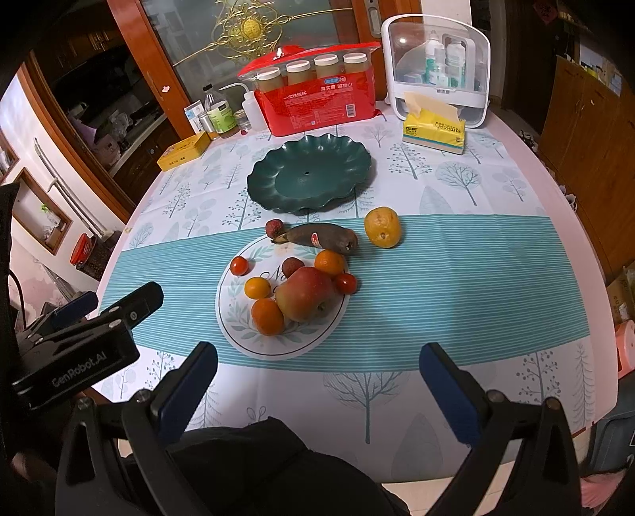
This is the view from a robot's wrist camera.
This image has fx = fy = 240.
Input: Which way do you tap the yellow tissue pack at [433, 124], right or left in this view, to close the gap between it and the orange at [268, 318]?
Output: Left
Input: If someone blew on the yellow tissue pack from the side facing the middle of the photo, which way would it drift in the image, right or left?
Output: Right
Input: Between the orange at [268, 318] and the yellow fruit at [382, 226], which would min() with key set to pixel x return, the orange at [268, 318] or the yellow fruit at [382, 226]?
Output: The orange
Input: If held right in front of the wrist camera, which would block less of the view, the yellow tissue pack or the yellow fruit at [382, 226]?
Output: The yellow fruit
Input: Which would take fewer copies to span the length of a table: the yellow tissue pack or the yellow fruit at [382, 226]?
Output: The yellow tissue pack
